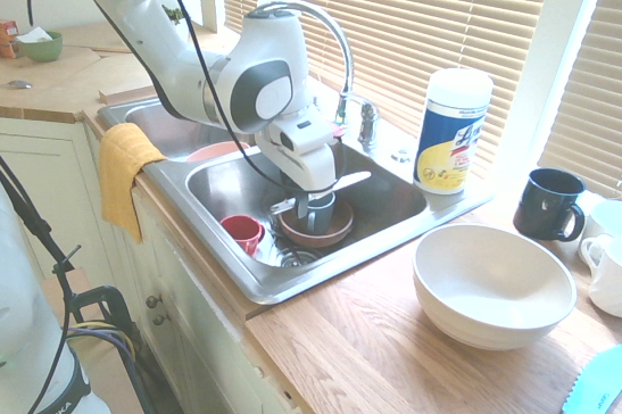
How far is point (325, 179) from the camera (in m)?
0.655
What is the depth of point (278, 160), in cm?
74.4
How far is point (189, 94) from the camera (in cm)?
57.3
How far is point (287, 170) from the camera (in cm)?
72.4
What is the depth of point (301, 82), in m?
0.617
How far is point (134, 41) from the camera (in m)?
0.522
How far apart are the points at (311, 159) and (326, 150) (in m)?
0.029
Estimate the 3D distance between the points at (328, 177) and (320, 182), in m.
0.014
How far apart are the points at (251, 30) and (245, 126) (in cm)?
12.2
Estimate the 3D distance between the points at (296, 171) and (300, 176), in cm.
1.3
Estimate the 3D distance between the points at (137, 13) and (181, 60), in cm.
10.0
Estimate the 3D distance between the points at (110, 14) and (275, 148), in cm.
32.7
